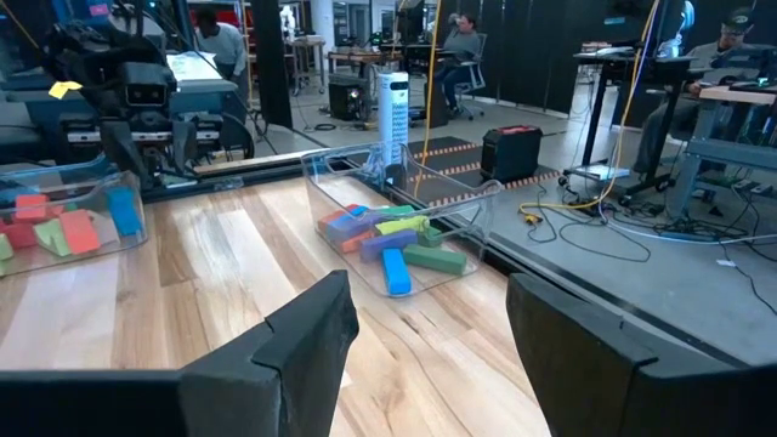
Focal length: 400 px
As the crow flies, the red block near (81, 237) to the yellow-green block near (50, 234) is 4 cm.
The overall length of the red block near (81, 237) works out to 5 cm.
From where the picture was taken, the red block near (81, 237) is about 50 cm away.
